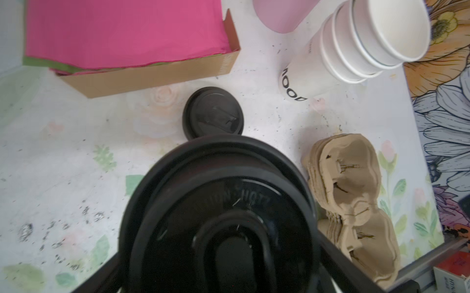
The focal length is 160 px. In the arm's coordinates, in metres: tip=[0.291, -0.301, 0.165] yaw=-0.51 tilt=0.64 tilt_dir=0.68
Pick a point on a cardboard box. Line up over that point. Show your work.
Cardboard box: pixel (128, 79)
Going straight down, the gripper lands at: (202, 190)
Error right in the image: about -0.096 m
Error up in the image: about 0.135 m
Image right, in the arm's axes = (cos(yaw), sin(yaw)) = (cos(-0.51), sin(-0.51)) = (0.873, -0.488)
Image up, in the arm's axes = (-sin(yaw), cos(yaw)) = (0.488, 0.873)
Move = error right * image right + error up * image up = -0.096 * (0.873, -0.488) + 0.135 * (0.488, 0.873) = (-0.018, 0.165) m
Goal = tip + move = (0.291, -0.301) + (-0.018, 0.165) = (0.273, -0.136) m
Length of the move = sqrt((-0.018)^2 + 0.165^2) = 0.166 m
Lined up already (within 0.02 m)? 0.166 >= 0.02, so no
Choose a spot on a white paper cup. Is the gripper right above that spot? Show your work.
White paper cup: pixel (358, 57)
Going straight down, the gripper lands at: (202, 190)
Error right in the image: about 0.147 m
Error up in the image: about 0.141 m
Image right, in the arm's axes = (cos(yaw), sin(yaw)) = (cos(-0.51), sin(-0.51)) = (0.873, -0.488)
Image up, in the arm's axes = (-sin(yaw), cos(yaw)) = (0.488, 0.873)
Move = error right * image right + error up * image up = 0.147 * (0.873, -0.488) + 0.141 * (0.488, 0.873) = (0.197, 0.051) m
Goal = tip + move = (0.291, -0.301) + (0.197, 0.051) = (0.488, -0.250) m
Length of the move = sqrt(0.197^2 + 0.051^2) = 0.203 m
Lined up (within 0.02 m)? 0.203 >= 0.02, so no
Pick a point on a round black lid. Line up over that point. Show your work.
Round black lid: pixel (213, 114)
Going straight down, the gripper lands at: (202, 190)
Error right in the image: about 0.009 m
Error up in the image: about 0.100 m
Image right, in the arm's axes = (cos(yaw), sin(yaw)) = (cos(-0.51), sin(-0.51)) = (0.873, -0.488)
Image up, in the arm's axes = (-sin(yaw), cos(yaw)) = (0.488, 0.873)
Move = error right * image right + error up * image up = 0.009 * (0.873, -0.488) + 0.100 * (0.488, 0.873) = (0.057, 0.083) m
Goal = tip + move = (0.291, -0.301) + (0.057, 0.083) = (0.348, -0.218) m
Length of the move = sqrt(0.057^2 + 0.083^2) = 0.101 m
Lined up already (within 0.02 m)? 0.101 >= 0.02, so no
